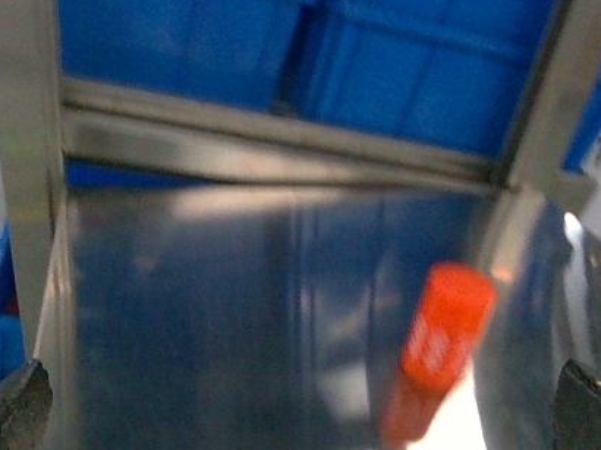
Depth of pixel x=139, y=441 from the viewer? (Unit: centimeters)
about 36.5 centimeters

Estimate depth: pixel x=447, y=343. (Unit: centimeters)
about 43.3 centimeters

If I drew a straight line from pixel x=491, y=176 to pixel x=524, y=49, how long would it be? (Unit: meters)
about 0.170 meters

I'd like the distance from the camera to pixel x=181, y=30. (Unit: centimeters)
about 73.7 centimeters

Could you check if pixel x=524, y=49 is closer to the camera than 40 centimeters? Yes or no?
no

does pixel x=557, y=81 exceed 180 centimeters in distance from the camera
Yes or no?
no

